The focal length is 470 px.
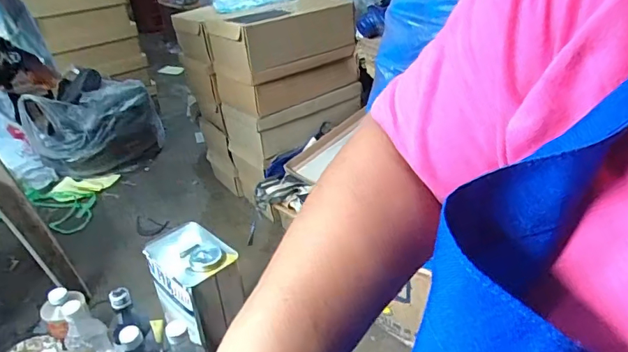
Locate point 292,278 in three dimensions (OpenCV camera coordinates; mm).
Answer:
(-12, 56, 257)

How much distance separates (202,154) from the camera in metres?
1.611

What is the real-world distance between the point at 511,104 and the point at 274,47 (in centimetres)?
87.8

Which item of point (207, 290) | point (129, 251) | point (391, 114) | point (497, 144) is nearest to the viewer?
point (497, 144)

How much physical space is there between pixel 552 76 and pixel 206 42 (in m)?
1.007

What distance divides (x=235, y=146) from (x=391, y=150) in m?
0.977

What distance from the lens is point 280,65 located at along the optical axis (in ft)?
3.467

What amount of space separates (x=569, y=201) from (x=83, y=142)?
1.501 m

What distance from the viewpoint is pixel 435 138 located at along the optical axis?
0.263 metres

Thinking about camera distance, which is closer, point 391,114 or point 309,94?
point 391,114

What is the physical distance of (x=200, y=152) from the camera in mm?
1619

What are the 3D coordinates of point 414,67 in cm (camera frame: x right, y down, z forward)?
(6.3, -6.8, 29.4)

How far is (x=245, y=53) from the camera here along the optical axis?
984 millimetres

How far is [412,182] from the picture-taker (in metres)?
0.285

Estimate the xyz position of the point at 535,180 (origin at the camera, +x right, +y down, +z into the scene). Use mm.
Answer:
(70, 2, 148)

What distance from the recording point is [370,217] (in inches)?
10.70

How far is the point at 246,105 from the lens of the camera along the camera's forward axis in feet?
3.581

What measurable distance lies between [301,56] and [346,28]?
0.135 meters

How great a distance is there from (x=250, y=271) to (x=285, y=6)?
0.642 meters

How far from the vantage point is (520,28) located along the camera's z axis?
0.198 m

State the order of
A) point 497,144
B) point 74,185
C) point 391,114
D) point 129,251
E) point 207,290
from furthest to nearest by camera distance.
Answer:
point 74,185
point 129,251
point 207,290
point 391,114
point 497,144

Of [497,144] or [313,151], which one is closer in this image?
[497,144]

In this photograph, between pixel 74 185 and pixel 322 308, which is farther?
pixel 74 185
